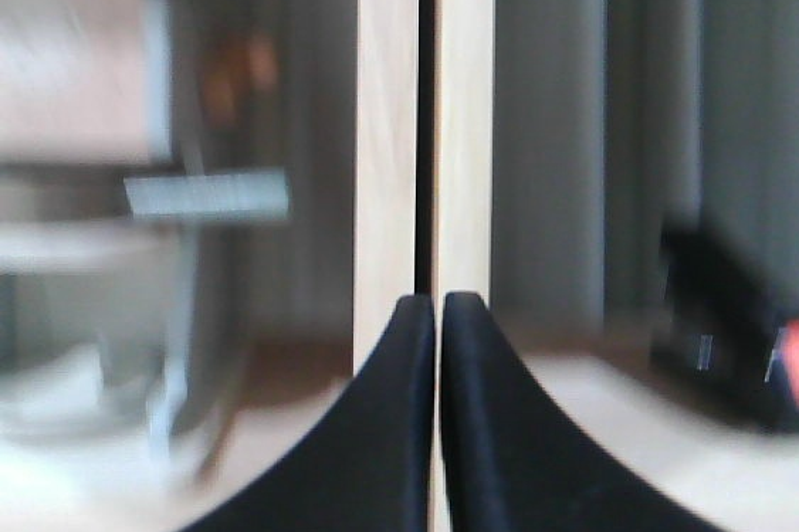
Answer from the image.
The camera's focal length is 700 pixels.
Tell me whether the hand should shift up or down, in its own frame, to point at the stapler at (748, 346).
down
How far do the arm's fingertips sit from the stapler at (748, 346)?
30.8 centimeters
